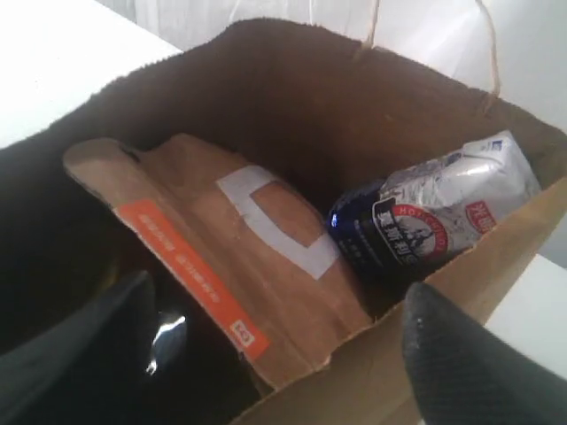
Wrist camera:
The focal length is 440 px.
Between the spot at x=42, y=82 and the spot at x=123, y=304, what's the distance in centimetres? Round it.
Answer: About 56 cm
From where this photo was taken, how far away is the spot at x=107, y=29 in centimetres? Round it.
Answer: About 67 cm
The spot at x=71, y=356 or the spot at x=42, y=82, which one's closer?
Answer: The spot at x=71, y=356
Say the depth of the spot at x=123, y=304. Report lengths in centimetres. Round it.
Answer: About 10 cm
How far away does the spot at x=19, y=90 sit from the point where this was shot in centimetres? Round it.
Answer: About 54 cm
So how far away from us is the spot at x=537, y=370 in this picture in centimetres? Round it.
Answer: About 8 cm
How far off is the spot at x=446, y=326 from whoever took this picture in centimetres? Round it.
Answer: About 10 cm
